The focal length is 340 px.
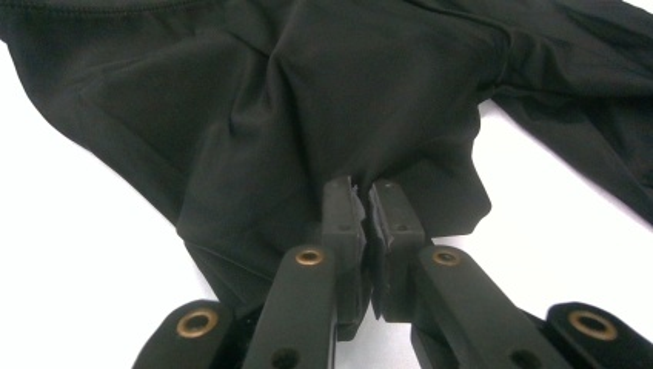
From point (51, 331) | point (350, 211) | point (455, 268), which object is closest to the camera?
point (455, 268)

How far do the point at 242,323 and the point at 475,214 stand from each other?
12.1cm

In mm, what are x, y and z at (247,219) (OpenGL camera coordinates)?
(-27, -12, -115)

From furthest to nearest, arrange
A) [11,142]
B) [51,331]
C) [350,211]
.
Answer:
[11,142] → [51,331] → [350,211]

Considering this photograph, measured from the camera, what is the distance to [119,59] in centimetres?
16.4

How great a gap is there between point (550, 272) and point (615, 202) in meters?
0.062

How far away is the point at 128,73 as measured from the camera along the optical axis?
14.8 cm

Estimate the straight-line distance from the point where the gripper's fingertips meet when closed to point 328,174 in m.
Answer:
0.028

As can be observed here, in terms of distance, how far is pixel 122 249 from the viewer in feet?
0.415

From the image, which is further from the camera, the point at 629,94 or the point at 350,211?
the point at 629,94

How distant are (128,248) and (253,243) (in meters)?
0.053

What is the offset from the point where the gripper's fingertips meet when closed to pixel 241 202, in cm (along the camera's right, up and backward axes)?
(-3.9, 0.1, -0.2)

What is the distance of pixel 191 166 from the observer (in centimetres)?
13.5

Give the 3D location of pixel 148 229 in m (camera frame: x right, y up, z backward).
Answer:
(-0.070, -0.018, -0.131)

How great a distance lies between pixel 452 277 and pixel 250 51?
0.481ft

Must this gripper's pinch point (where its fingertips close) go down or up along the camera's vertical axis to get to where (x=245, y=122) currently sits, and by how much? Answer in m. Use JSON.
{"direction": "up", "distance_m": 0.034}

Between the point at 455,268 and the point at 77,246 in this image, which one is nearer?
the point at 455,268

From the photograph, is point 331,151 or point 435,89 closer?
point 331,151

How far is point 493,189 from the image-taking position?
0.536 ft

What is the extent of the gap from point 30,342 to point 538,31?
0.945 feet

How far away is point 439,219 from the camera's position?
0.141 metres

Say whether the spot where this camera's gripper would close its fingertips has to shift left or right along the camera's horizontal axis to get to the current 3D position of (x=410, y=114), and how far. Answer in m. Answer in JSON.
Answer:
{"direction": "right", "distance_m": 0.030}

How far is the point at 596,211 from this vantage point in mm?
167

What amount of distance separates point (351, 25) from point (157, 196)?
0.429ft

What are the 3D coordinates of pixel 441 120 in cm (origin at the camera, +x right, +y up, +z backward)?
(5.6, 3.2, -16.4)

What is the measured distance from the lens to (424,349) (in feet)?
0.226

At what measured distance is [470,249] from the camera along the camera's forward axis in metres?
0.141
